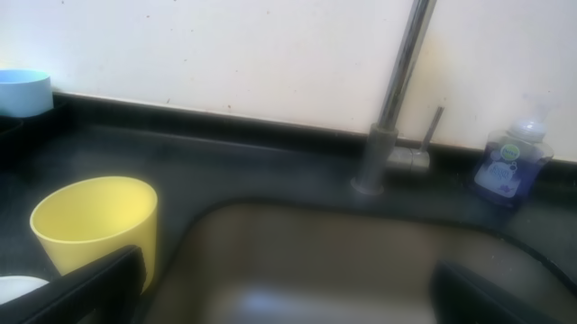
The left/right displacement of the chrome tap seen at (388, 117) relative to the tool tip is 10 cm right.
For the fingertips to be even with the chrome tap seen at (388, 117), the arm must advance 26 cm.
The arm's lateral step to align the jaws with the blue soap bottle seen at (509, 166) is 26 cm right.
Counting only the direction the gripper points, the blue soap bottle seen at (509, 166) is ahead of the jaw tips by 25 cm.
